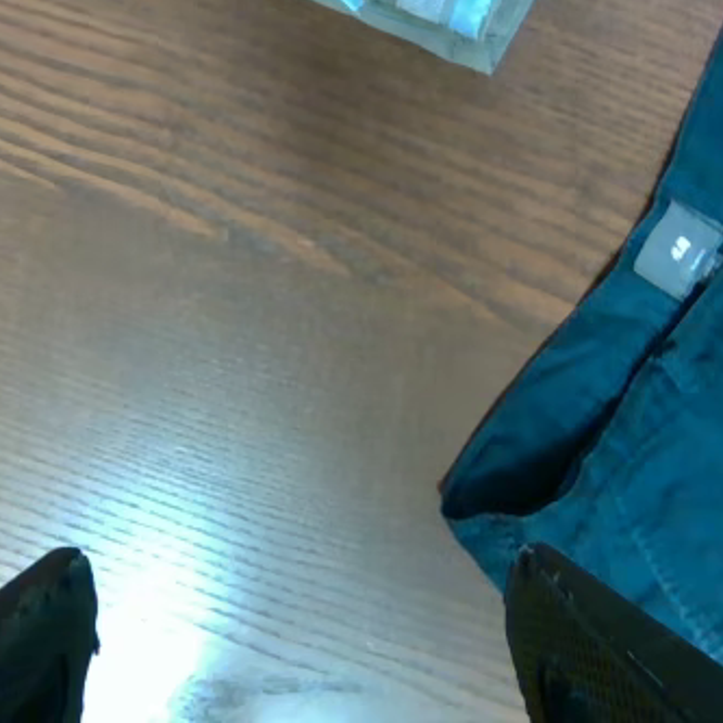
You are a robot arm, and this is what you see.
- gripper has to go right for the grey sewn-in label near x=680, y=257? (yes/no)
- Yes
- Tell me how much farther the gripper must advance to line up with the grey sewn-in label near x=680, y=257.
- About 240 mm
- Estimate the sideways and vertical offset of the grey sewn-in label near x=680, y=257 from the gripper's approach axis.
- 177 mm to the right; 40 mm down
